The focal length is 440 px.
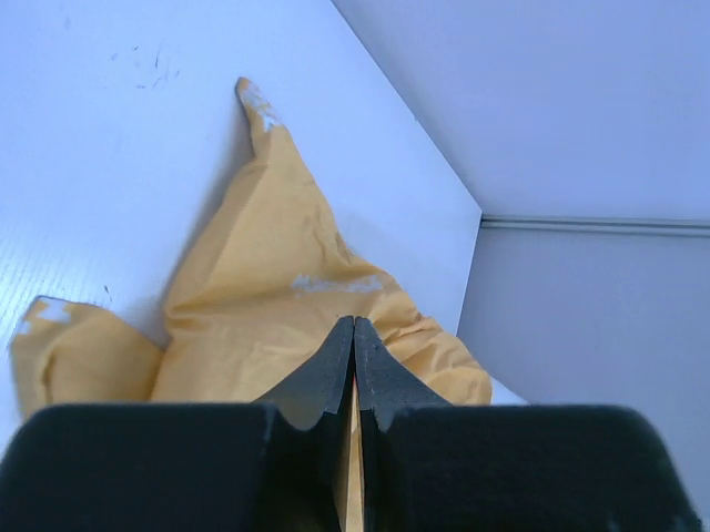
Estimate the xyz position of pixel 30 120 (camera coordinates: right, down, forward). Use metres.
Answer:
(-0.230, -0.111, 0.315)

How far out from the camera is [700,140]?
640mm

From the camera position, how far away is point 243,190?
0.435 meters

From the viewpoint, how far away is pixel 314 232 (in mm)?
544

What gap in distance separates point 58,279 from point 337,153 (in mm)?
376

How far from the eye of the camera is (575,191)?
35.12 inches

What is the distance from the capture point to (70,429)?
0.032 m

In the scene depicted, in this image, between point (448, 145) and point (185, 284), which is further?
point (448, 145)

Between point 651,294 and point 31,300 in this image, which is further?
point 651,294

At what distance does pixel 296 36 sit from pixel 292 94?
0.070 metres

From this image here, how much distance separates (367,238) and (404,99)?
262 millimetres

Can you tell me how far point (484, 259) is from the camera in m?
1.115

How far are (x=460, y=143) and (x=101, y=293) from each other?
68.3cm

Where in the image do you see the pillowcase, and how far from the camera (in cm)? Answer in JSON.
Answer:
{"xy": [266, 288], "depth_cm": 47.6}

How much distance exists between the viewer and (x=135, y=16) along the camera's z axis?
366 mm

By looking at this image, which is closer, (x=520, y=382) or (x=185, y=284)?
(x=185, y=284)

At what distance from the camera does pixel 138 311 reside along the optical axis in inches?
15.44

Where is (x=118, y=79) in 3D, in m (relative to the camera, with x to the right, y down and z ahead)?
(-0.191, -0.161, 0.359)
